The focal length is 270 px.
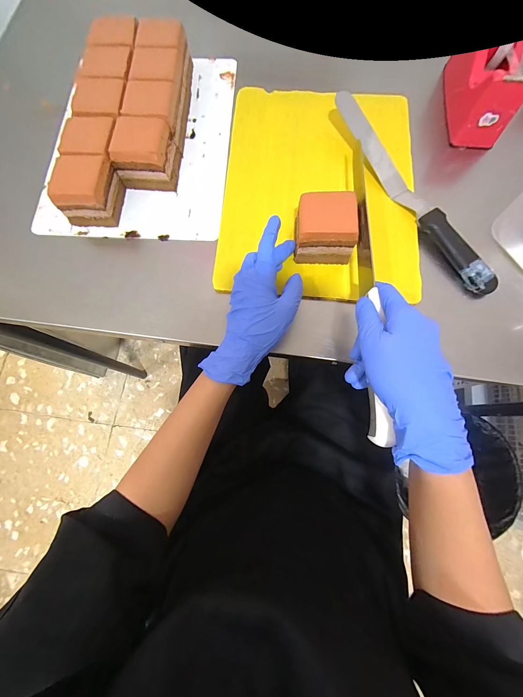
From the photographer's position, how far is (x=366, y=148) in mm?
359

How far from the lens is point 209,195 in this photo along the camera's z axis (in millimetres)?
368

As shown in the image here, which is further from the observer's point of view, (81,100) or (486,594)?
(81,100)

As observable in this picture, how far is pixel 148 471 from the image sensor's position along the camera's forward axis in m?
0.269

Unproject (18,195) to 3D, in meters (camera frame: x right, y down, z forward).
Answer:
(-0.462, -0.291, 0.520)

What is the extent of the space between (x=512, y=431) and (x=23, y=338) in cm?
131.5

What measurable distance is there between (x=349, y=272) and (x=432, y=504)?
24.7 cm

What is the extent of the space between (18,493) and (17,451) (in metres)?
0.145

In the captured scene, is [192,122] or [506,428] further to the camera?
[506,428]

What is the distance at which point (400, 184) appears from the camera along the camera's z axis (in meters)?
0.362

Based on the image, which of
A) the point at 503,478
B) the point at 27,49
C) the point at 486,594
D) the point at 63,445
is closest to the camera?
the point at 486,594

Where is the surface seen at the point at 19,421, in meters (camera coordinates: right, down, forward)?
(-0.911, 0.274, 1.031)

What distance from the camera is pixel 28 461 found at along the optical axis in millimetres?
1001

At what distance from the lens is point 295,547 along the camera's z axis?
1.104 feet

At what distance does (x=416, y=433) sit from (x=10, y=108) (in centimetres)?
75.1

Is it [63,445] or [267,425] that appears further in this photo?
[63,445]

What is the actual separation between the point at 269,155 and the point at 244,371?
0.314 m

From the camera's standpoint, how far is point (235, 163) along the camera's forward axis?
1.249ft

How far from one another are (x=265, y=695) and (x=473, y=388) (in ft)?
3.339

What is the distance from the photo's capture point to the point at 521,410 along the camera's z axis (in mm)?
600

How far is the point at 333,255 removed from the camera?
1.055ft

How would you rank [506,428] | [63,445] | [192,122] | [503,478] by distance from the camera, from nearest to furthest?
[192,122]
[503,478]
[506,428]
[63,445]

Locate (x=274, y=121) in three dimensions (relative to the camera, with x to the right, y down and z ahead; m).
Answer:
(0.019, -0.328, 0.396)
